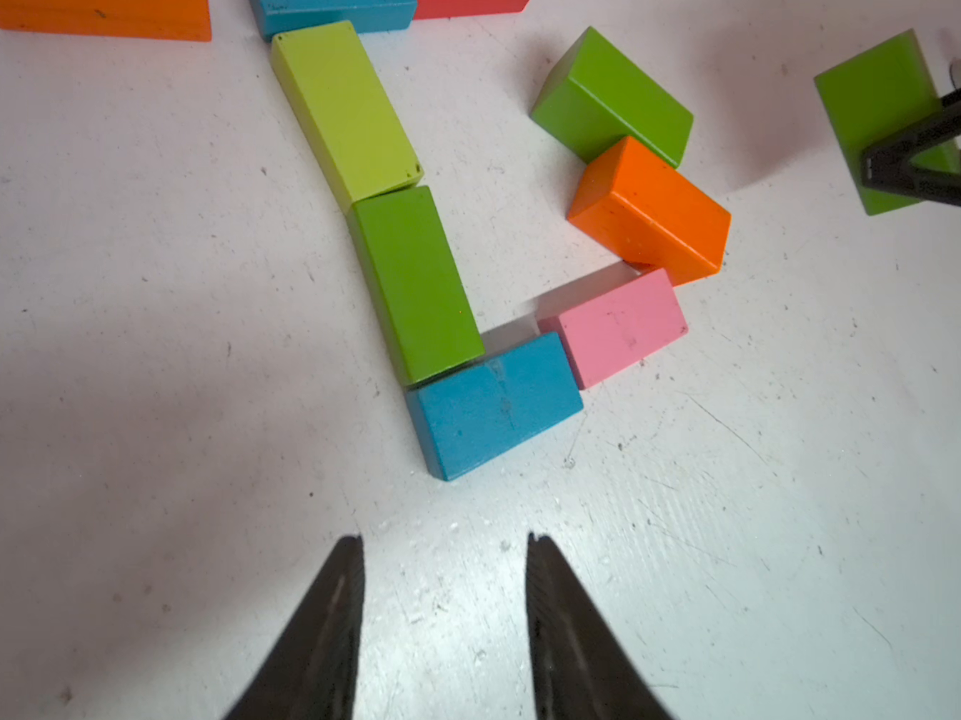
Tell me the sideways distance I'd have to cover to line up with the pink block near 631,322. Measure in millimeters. right by 76 millimeters
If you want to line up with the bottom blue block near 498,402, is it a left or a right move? right
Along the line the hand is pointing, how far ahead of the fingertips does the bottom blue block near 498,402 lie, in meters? roughly 0.068 meters
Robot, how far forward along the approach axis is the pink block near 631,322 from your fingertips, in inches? roughly 4.1 inches
